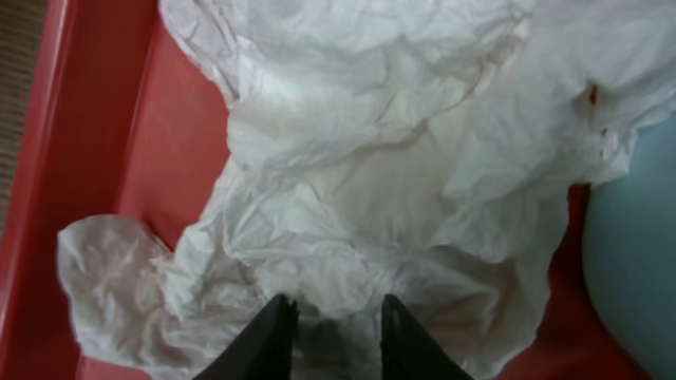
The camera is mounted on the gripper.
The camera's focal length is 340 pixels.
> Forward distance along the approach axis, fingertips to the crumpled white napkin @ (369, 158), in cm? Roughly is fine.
Approximately 2 centimetres.
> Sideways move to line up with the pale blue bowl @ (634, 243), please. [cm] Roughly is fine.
Something like 7 centimetres right.
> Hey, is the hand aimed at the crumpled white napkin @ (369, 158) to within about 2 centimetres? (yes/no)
No.
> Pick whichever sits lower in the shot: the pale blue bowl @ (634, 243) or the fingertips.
In the shot, the fingertips appear lower than the pale blue bowl @ (634, 243).
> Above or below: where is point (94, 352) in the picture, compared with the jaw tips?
In the picture, point (94, 352) is below the jaw tips.
